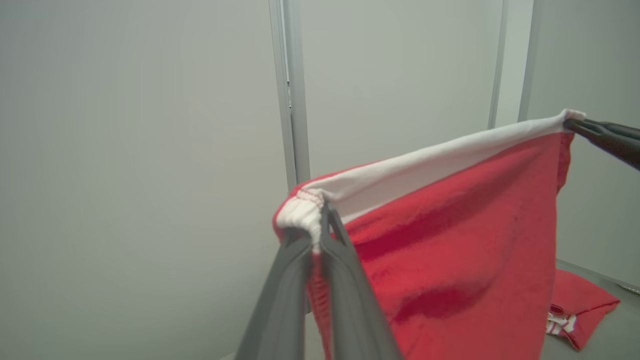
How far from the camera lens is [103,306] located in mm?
487

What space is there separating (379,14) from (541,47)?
2.033 feet

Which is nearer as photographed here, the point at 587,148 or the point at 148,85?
the point at 148,85

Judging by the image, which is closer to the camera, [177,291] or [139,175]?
[139,175]

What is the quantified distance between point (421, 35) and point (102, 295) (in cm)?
109.5

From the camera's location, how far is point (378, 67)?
73.1 centimetres

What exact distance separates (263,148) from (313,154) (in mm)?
146

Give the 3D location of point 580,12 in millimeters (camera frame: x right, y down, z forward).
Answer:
(803, -551, 689)

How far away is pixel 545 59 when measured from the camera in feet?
2.670

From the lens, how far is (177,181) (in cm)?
51.9

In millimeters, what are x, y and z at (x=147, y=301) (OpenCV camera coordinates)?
(-380, 244, 535)

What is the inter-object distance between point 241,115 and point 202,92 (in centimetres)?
9.2

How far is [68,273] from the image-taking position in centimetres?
44.3

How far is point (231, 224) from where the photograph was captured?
1.998 ft

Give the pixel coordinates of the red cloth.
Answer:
(450,260)

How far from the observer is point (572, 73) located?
766 millimetres

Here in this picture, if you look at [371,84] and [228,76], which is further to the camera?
[371,84]

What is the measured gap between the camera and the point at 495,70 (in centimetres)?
100.9
